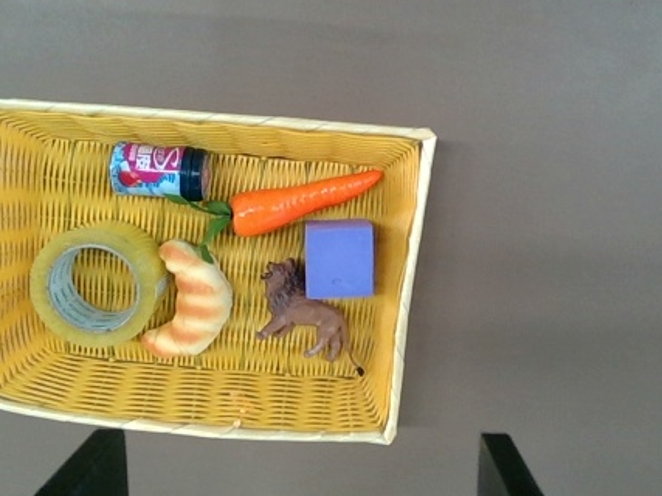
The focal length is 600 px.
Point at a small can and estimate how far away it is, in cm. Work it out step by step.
Location: (143, 168)
Endpoints: (110, 166), (209, 175)
Size in pixels = √((209 − 110)² + (175 − 166)²) = 99 px
Real size ≈ 8.4 cm
Depth = focal length × real size ÷ size in pixels = 600 × 8.4 ÷ 99 = 50.9 cm
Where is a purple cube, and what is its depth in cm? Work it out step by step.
Location: (338, 245)
Endpoints: (339, 220), (339, 298)
Size in pixels = 298 − 220 = 78 px
Real size ≈ 6.9 cm
Depth = focal length × real size ÷ size in pixels = 600 × 6.9 ÷ 78 = 53.1 cm
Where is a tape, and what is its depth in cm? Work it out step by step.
Location: (67, 312)
Endpoints: (35, 306), (163, 264)
Size in pixels = √((163 − 35)² + (306 − 264)²) = 135 px
Real size ≈ 11.9 cm
Depth = focal length × real size ÷ size in pixels = 600 × 11.9 ÷ 135 = 52.9 cm
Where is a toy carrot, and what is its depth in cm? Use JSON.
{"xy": [256, 211], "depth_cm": 54.0}
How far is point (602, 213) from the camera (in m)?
0.590
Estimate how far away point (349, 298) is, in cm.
58.6
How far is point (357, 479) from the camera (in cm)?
63.7
